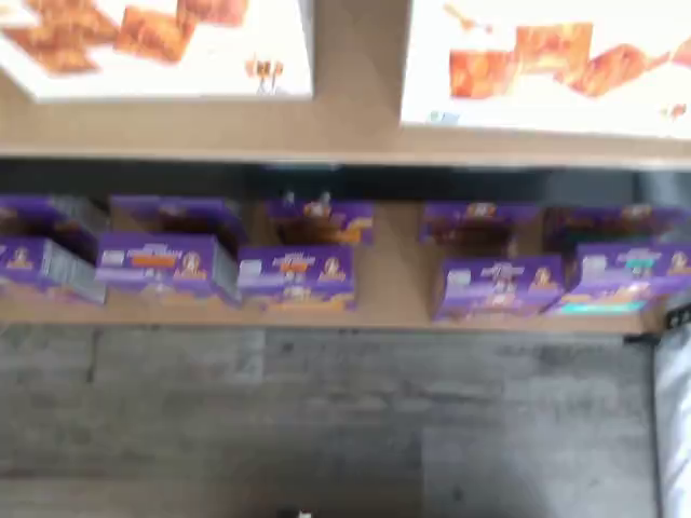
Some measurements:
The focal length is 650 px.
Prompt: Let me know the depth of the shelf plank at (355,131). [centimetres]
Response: 32.4 cm

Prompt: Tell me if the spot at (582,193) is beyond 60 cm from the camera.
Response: No

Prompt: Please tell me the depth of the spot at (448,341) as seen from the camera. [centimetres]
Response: 103.9 cm

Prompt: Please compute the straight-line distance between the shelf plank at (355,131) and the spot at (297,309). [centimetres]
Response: 64.7 cm

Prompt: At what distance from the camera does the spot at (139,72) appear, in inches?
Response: 11.9 in

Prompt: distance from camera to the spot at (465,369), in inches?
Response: 40.5 in

